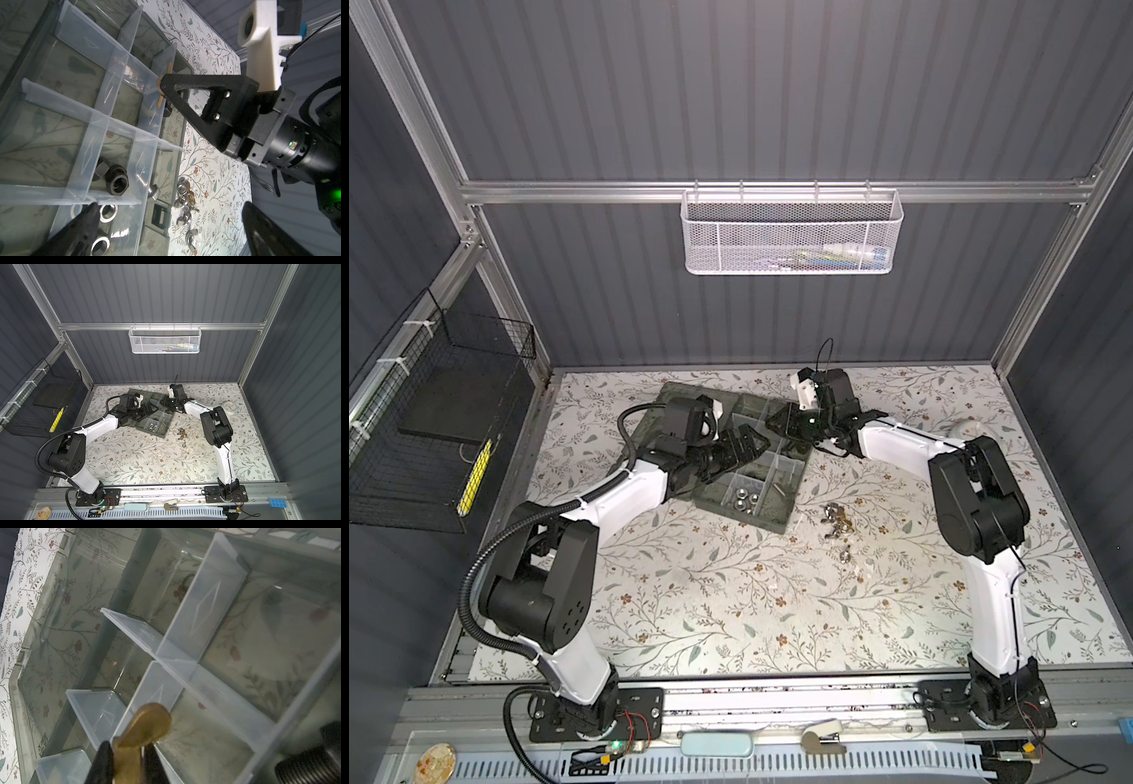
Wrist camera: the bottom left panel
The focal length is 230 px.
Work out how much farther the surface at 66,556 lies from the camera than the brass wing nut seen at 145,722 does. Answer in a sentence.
The additional distance from the camera to the surface at 66,556, beyond the brass wing nut seen at 145,722, is 0.208 m.

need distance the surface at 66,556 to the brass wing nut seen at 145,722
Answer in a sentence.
The 3D distance between the surface at 66,556 and the brass wing nut seen at 145,722 comes to 0.301 m.

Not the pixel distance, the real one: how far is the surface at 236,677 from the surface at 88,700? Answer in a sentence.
From the surface at 236,677 to the surface at 88,700 it is 0.117 m.

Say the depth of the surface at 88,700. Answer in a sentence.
From the viewpoint of this photo, the surface at 88,700 is 0.186 m away.

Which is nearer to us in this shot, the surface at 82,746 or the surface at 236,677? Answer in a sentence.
Checking the surface at 82,746 against the surface at 236,677, the one with less depth is the surface at 236,677.

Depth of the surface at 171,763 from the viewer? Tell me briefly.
The depth of the surface at 171,763 is 0.187 m.

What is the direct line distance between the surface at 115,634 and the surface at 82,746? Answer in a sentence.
Measured in 3D, the distance from the surface at 115,634 to the surface at 82,746 is 0.126 m.

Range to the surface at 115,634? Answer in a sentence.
The camera sees the surface at 115,634 at a depth of 0.191 m.

